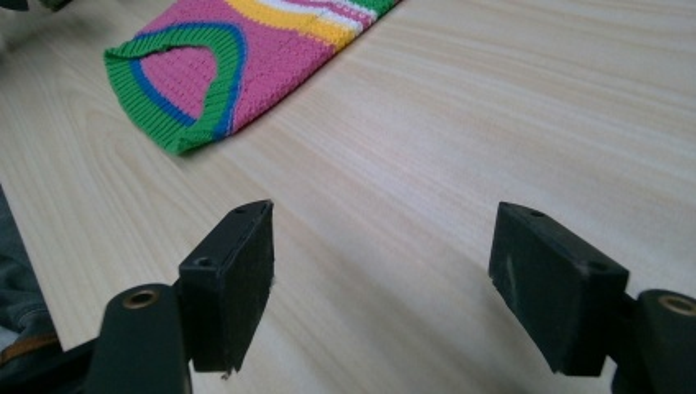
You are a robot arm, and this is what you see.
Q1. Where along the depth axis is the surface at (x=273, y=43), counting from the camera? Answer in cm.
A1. 20.4cm

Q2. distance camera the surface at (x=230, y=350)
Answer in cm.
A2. 6.7cm

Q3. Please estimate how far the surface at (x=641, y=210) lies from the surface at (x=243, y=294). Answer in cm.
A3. 12.1cm

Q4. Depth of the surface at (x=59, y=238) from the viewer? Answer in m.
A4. 0.186m

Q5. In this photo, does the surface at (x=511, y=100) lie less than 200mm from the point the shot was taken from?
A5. yes

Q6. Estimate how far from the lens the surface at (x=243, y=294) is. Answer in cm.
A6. 7.3cm

